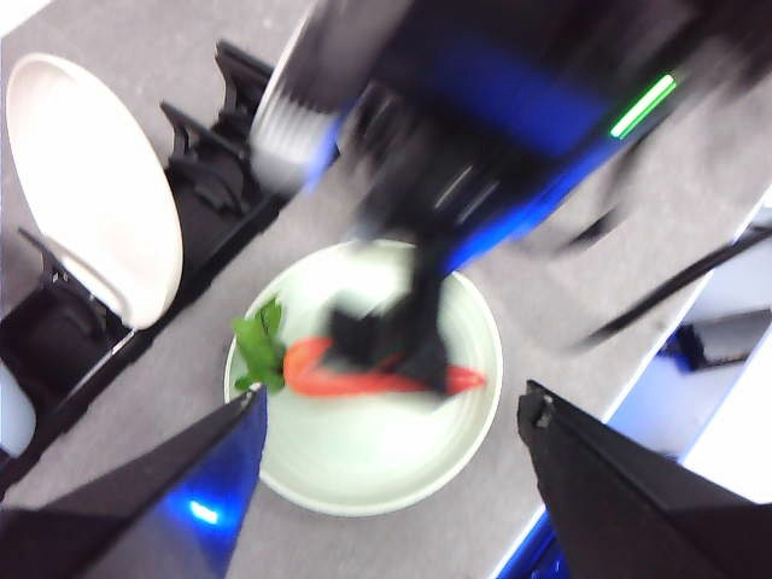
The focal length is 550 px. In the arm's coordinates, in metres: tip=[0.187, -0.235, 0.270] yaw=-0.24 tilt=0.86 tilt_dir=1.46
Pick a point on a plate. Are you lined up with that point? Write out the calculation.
Plate: pixel (362, 469)
Where the gripper would land if lowered straight down: (457, 518)
Gap right in the picture ≈ -0.063 m
Gap up in the picture ≈ 0.031 m
Picture right, in the arm's axes = (cos(yaw), sin(yaw)) = (cos(-0.24), sin(-0.24)) = (0.971, -0.238)
Picture up, in the arm's axes = (-sin(yaw), cos(yaw)) = (0.238, 0.971)
Move = gap right × picture right + gap up × picture up = -0.063 × (0.971, -0.238) + 0.031 × (0.238, 0.971) = (-0.054, 0.045) m
Target = tip + move = (0.187, -0.235) + (-0.054, 0.045) = (0.133, -0.190) m
Distance to move = √((-0.054)² + 0.045²) = 0.070 m
Lined up (within 0.02 m)? 0.070 ≥ 0.02, so no
